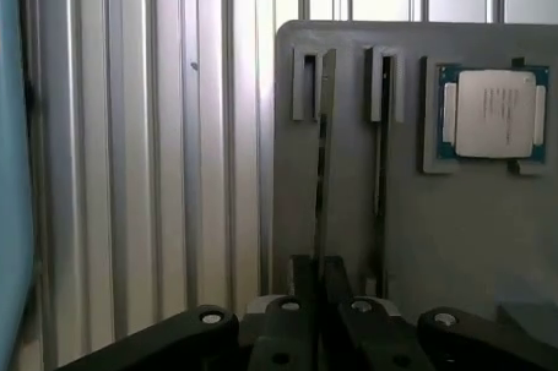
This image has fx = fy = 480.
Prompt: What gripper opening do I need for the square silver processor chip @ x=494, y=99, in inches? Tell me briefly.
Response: Side to side, the width of the square silver processor chip @ x=494, y=99 is about 1.5 in.

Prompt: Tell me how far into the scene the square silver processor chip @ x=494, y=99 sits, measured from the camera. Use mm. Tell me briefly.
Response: The square silver processor chip @ x=494, y=99 has a depth from the camera of 230 mm.

